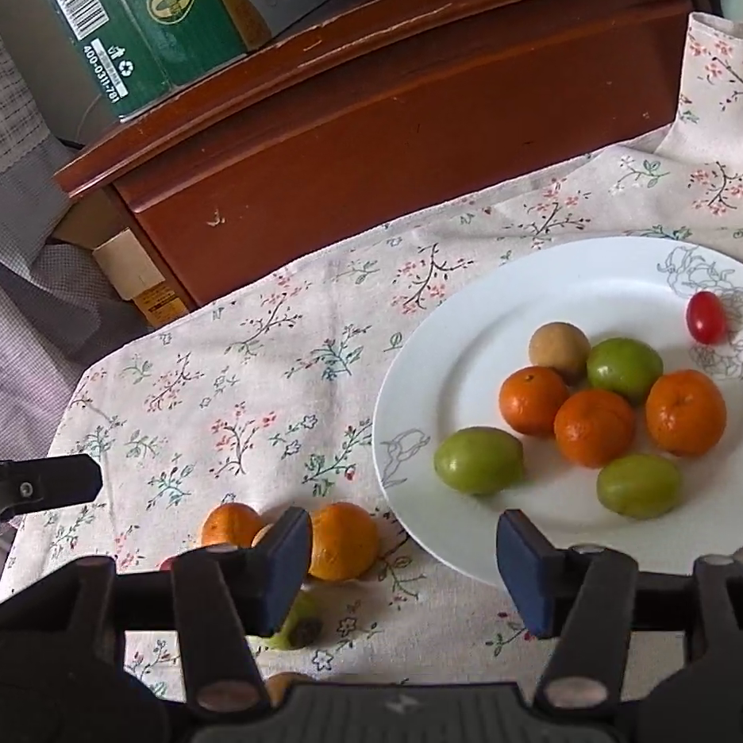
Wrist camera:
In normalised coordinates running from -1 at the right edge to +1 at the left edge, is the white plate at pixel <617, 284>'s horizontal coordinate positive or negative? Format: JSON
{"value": "negative"}
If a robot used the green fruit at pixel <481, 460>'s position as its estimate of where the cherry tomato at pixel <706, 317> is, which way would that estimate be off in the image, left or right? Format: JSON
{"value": "left"}
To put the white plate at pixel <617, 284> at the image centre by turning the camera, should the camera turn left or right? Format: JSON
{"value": "right"}
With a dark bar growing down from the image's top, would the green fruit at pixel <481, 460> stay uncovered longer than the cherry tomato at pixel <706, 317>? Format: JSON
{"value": "yes"}
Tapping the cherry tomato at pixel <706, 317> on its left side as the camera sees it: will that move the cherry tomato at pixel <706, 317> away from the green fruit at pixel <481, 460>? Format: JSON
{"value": "yes"}
